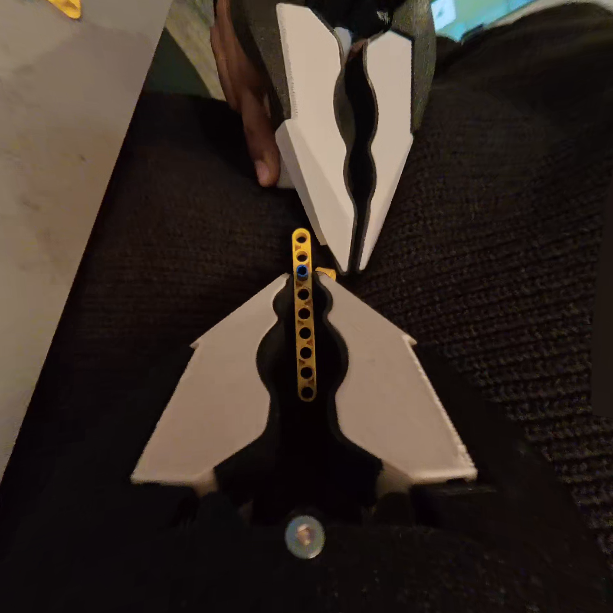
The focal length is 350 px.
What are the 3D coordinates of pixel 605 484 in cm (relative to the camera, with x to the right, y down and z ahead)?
(8.9, 5.3, 10.3)

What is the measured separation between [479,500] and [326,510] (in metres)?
0.07

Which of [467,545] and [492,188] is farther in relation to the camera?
[492,188]

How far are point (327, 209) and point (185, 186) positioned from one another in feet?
0.23

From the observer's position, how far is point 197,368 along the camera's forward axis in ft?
0.29

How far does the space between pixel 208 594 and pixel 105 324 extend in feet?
0.35

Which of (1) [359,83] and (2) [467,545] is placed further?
(1) [359,83]

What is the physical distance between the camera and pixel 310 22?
0.14 metres

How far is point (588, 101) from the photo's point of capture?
173 mm

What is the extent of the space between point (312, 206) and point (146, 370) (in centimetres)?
9.0

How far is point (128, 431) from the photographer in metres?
0.07

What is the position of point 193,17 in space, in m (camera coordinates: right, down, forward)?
(-0.481, -1.213, 1.499)

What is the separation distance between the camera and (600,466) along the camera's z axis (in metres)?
0.10

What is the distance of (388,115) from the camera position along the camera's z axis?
5.91 inches

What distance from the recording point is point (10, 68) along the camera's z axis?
128 millimetres

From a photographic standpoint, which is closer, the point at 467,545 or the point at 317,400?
the point at 467,545

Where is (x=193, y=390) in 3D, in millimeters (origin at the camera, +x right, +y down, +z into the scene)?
(-27, 20, 81)

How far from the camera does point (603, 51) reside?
0.19 meters

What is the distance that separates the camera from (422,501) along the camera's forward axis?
6.0 cm

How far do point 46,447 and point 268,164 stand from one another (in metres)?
0.14

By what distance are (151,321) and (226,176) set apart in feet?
0.28
